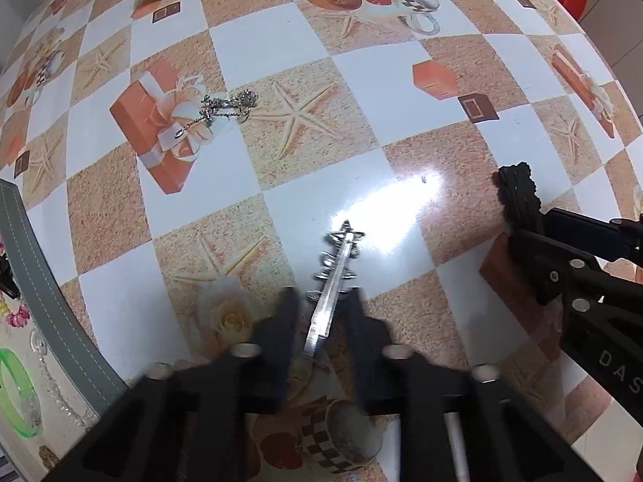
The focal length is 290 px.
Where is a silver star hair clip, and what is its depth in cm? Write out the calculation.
Pixel: (333, 273)
Edges: (307, 356), (352, 228)
Span in pixels = sqrt((352 - 307)^2 + (356 - 228)^2) = 136 px
Physical span ≈ 6.4 cm
Distance = focal length * physical span / span in pixels = 290 * 6.4 / 136 = 13.6 cm
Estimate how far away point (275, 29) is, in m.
0.16
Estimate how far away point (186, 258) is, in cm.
13.1
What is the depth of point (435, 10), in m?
0.17
